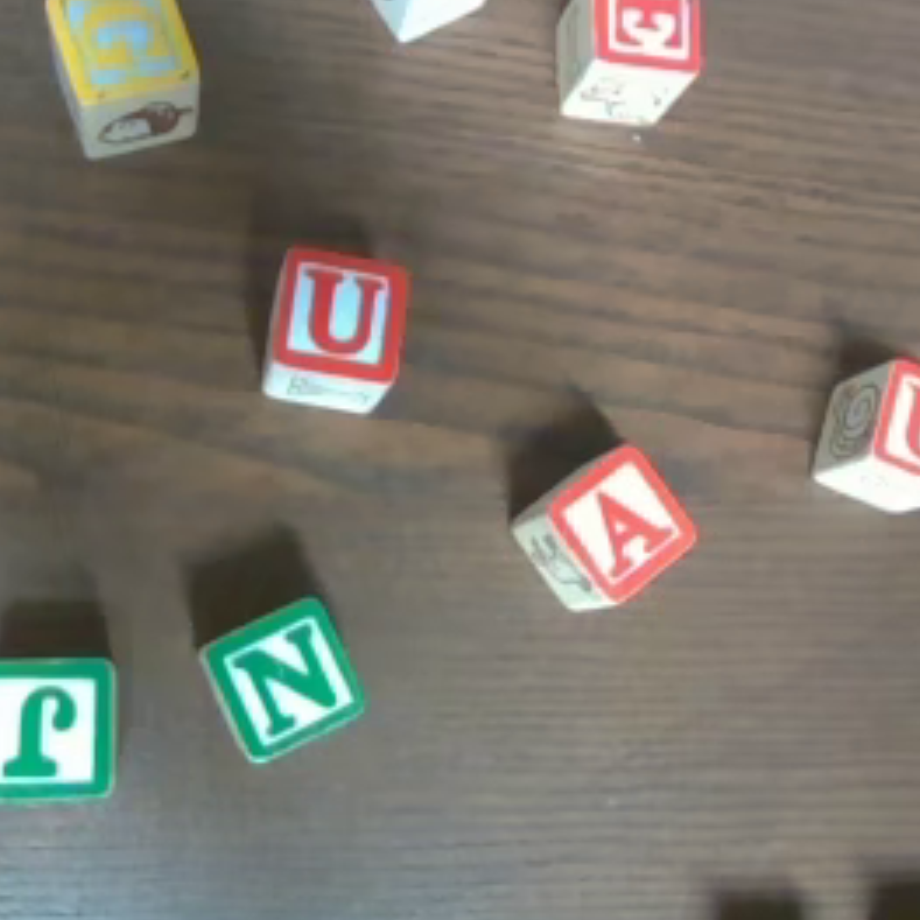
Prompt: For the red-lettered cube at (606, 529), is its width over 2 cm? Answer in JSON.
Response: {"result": true}

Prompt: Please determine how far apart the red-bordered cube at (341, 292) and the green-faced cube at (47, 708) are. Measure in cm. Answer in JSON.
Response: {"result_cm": 11.7}

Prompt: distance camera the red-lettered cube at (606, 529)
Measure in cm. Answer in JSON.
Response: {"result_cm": 27.8}

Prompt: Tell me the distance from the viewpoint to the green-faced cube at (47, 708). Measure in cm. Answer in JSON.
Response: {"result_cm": 24.6}

